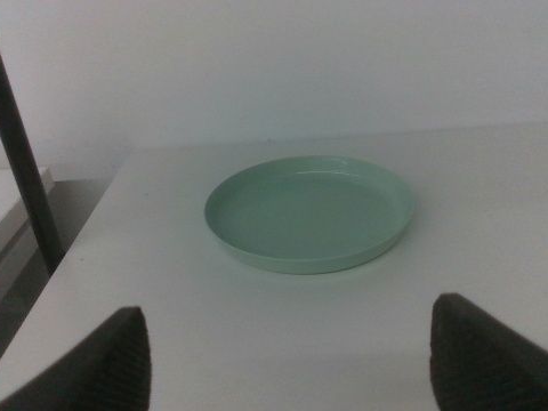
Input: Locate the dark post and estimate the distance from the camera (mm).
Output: (8, 137), 401 millimetres
